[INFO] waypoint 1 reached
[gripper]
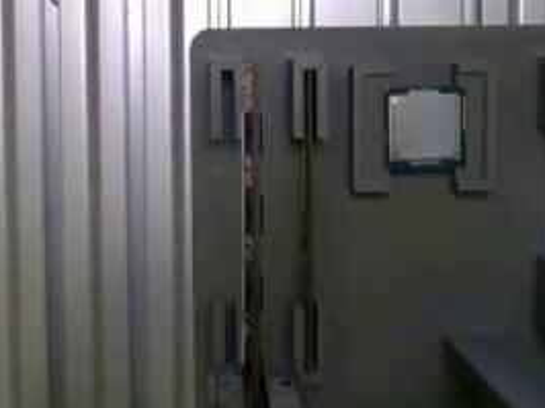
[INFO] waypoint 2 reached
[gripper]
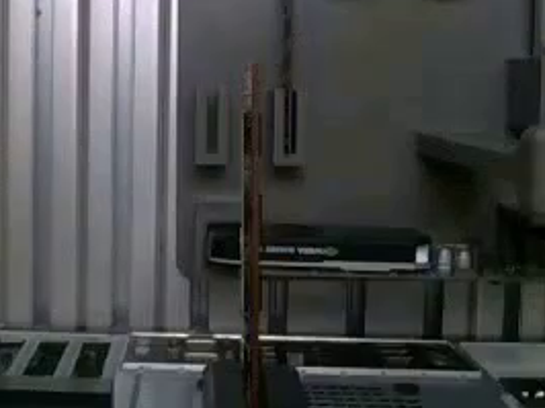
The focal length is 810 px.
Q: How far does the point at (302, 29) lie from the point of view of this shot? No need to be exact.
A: 39 centimetres
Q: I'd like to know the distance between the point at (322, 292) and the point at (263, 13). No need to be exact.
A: 14 centimetres
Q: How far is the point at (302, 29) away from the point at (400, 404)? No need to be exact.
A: 18 centimetres
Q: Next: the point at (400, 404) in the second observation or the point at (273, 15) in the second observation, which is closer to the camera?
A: The point at (400, 404) in the second observation
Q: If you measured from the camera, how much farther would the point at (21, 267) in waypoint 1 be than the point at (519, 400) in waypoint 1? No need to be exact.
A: 7 centimetres
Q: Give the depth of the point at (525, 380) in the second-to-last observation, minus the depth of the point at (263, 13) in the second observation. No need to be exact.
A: -5 centimetres
